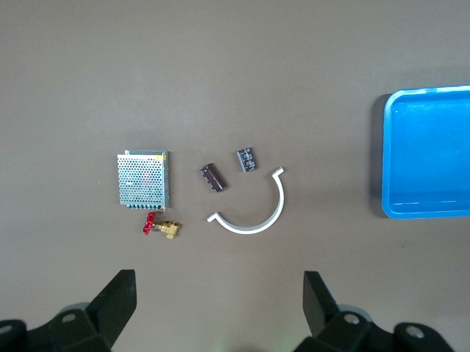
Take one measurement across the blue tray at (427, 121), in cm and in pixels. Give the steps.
Physical span ≈ 26.3 cm
Opposite edges: (425, 88), (425, 217)
Span in pixels = 217 - 88 = 129 px
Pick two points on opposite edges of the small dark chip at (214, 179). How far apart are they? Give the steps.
Physical span ≈ 6.5 cm
Opposite edges: (205, 165), (221, 191)
Span in pixels = √((221 - 205)² + (191 - 165)²) = 31 px
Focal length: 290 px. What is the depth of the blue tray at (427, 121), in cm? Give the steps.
Distance from the camera = focal length · physical span / span in pixels = 290 · 26.3 / 129 = 59.1 cm
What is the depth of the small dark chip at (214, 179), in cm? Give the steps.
Distance from the camera = focal length · physical span / span in pixels = 290 · 6.5 / 31 = 60.8 cm
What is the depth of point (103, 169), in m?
0.643
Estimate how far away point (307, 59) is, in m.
0.579
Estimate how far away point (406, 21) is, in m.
0.557
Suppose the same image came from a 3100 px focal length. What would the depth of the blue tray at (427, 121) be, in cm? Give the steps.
Distance from the camera = focal length · physical span / span in pixels = 3100 · 26.3 / 129 = 632.0 cm
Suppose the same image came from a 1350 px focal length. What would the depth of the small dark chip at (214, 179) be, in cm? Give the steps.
Distance from the camera = focal length · physical span / span in pixels = 1350 · 6.5 / 31 = 283.1 cm
